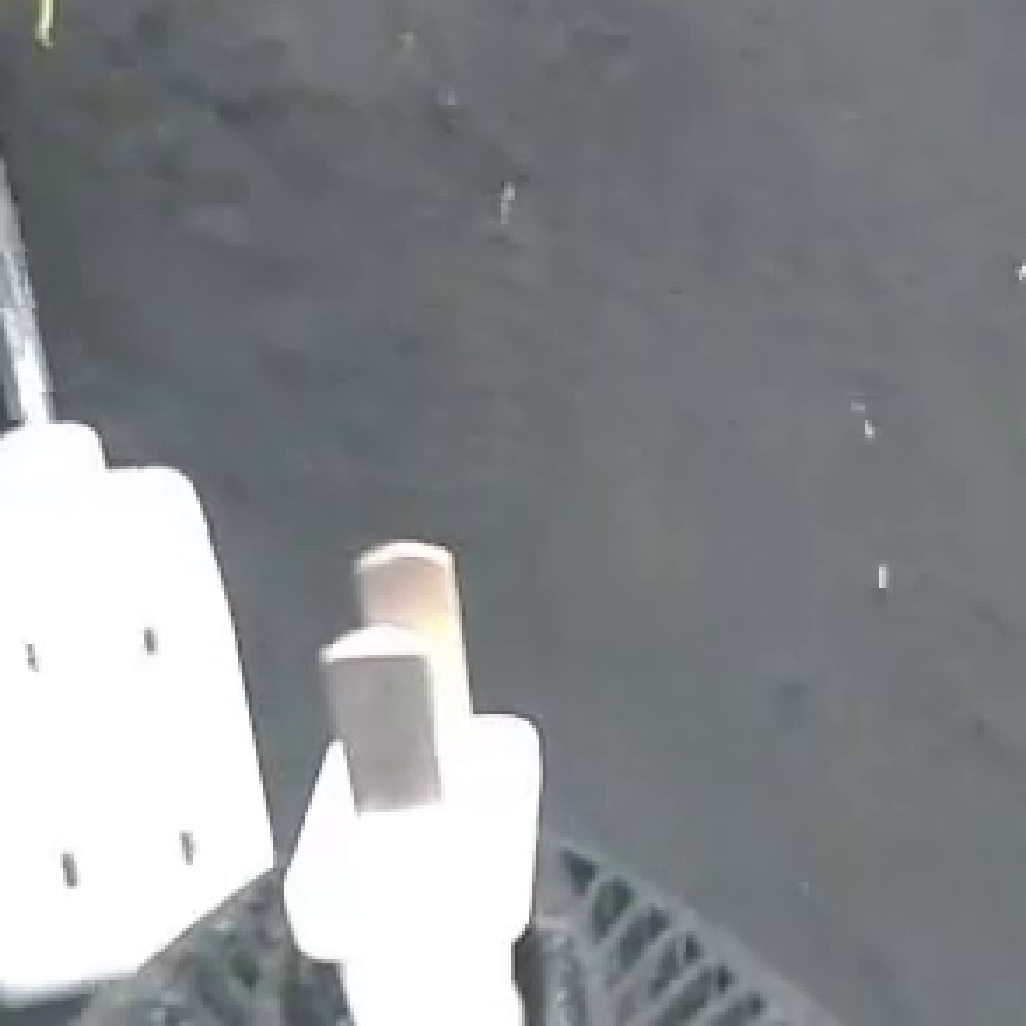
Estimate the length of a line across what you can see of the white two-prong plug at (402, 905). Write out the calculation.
True size ~ 1.8 cm
Edge pixels: (284, 898), (529, 914)
Size in pixels = sqrt((529 - 284)**2 + (914 - 898)**2) = 246 px
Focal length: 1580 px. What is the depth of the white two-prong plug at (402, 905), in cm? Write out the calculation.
Depth = focal length * true size / size in pixels = 1580 * 1.8 / 246 = 11.6 cm
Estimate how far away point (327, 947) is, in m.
0.112
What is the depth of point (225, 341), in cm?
19.5
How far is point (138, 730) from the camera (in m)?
0.165
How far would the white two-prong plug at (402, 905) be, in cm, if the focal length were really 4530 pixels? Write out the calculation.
Depth = focal length * true size / size in pixels = 4530 * 1.8 / 246 = 33.1 cm
